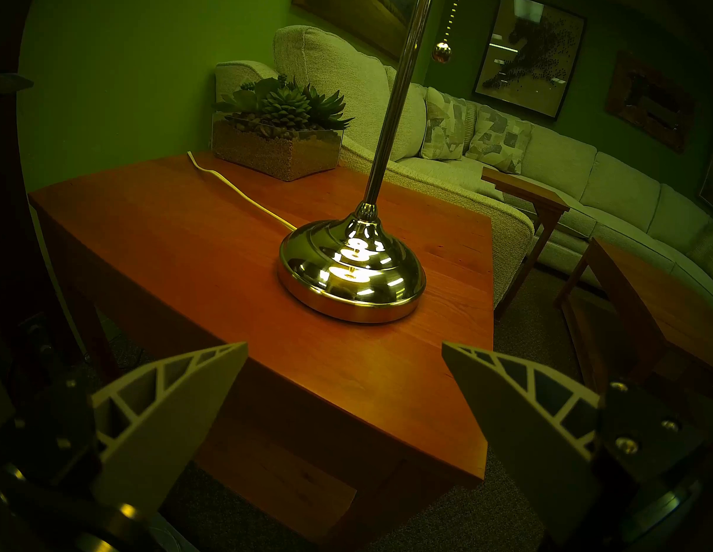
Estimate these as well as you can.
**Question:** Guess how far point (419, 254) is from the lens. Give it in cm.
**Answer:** Around 37.7 cm.

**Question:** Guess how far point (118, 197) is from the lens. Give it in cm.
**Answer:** Around 33.7 cm.

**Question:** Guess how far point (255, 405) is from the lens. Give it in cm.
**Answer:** Around 21.1 cm.

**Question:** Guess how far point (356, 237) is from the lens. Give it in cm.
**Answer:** Around 26.1 cm.

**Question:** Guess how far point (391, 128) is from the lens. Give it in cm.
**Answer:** Around 22.1 cm.

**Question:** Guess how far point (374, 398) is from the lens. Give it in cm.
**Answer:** Around 18.8 cm.

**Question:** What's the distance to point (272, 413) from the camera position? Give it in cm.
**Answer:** Approximately 20.7 cm.

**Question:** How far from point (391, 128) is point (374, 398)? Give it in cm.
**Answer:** Approximately 20.3 cm.

